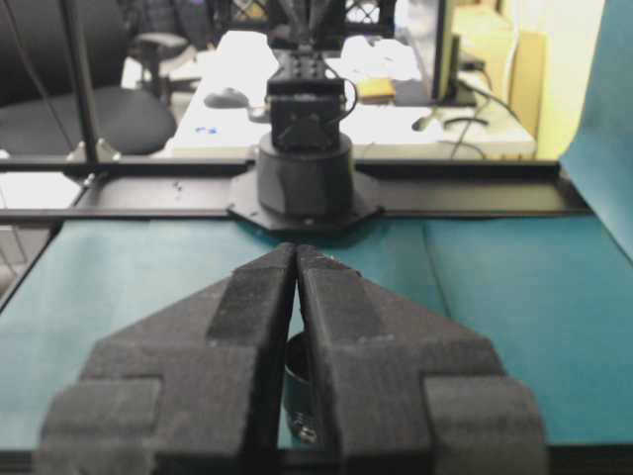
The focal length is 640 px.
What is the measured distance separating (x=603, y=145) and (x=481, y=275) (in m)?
0.219

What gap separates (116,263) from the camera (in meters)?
0.606

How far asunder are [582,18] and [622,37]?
1.059 meters

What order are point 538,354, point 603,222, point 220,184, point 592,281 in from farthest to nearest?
point 220,184
point 603,222
point 592,281
point 538,354

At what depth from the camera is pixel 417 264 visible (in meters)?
0.601

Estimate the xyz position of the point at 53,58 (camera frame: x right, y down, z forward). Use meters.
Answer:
(-0.609, -0.443, 1.512)

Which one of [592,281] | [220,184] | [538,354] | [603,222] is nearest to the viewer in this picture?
[538,354]

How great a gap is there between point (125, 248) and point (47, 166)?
9.24 inches

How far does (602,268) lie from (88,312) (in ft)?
1.539

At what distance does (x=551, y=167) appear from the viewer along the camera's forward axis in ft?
2.583

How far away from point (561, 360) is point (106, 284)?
0.388 m

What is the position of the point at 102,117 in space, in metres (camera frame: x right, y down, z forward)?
(-0.480, -0.296, 1.469)

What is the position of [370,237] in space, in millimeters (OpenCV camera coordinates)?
(58, -10, 641)

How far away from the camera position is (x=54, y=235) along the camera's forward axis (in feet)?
2.201

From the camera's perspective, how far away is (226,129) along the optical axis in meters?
1.025

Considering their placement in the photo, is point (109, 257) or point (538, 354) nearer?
point (538, 354)

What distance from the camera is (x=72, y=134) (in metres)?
1.375

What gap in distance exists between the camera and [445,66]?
1.145m

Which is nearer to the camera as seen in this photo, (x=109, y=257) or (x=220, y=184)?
(x=109, y=257)

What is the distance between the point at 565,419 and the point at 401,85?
2.968ft

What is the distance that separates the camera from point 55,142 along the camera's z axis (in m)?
1.369

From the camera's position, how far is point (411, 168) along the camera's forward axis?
778mm

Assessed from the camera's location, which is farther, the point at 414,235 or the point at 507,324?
the point at 414,235
